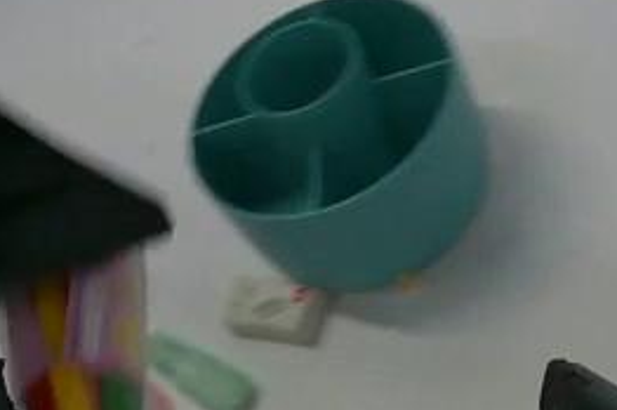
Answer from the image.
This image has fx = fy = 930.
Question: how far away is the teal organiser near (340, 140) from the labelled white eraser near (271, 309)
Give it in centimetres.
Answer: That's roughly 10.8 centimetres.

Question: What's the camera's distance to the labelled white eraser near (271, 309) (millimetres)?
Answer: It's roughly 515 millimetres from the lens.

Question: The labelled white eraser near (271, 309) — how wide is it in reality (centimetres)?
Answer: Looks like 3.4 centimetres.

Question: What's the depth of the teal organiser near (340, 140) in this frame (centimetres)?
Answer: About 46.3 centimetres from the camera.

